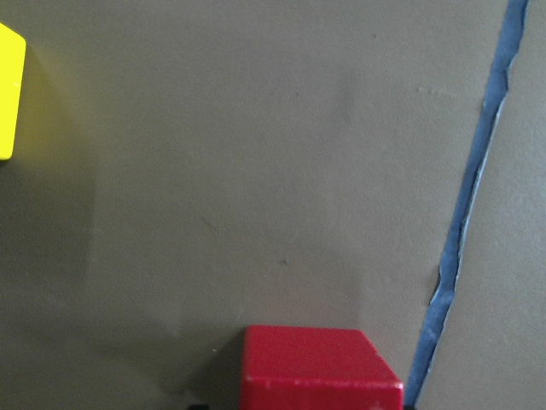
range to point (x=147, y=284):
18 centimeters
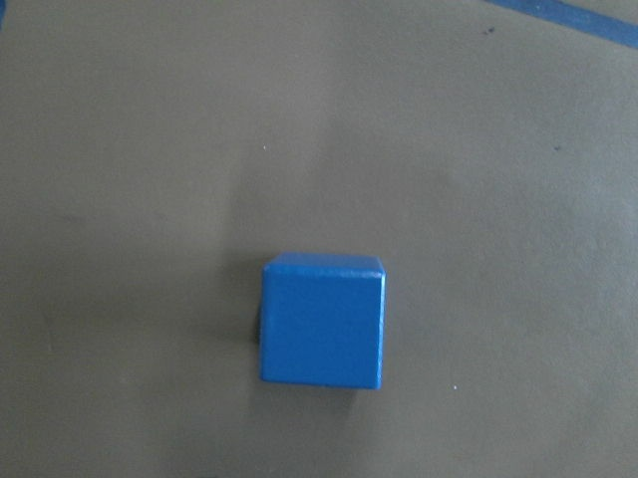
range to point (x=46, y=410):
26 centimeters
